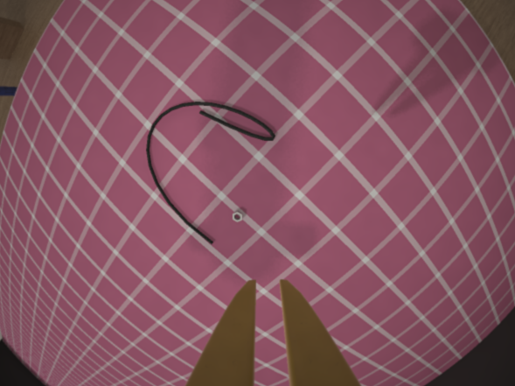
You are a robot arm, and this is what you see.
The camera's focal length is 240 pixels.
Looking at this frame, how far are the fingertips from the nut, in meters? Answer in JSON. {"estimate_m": 0.121}
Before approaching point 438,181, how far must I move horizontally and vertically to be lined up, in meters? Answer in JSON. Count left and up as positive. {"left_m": -0.197, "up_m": 0.029}
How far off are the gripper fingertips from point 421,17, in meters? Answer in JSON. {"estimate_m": 0.304}
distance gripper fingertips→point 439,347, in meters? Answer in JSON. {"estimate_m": 0.429}
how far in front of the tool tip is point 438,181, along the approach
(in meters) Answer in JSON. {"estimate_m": 0.105}
